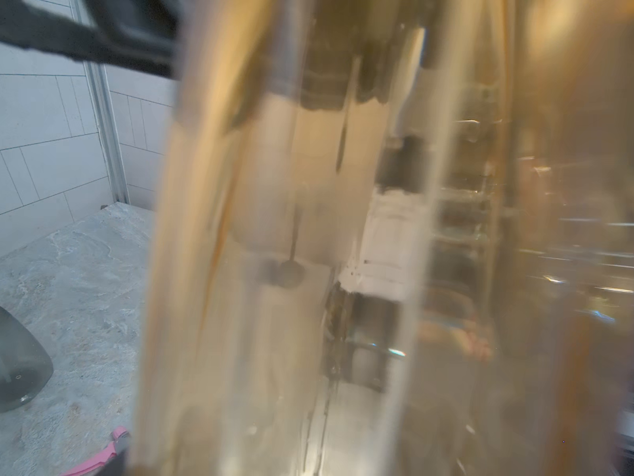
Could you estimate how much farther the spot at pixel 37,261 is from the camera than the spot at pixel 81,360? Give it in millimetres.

roughly 148 mm

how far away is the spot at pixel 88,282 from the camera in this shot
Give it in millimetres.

roughly 571 mm

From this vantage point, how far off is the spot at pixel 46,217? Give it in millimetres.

roughly 672 mm

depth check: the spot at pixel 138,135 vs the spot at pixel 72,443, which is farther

the spot at pixel 138,135

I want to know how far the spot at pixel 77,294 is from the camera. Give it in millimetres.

roughly 542 mm

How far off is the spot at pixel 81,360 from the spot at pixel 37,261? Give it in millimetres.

roughly 299 mm

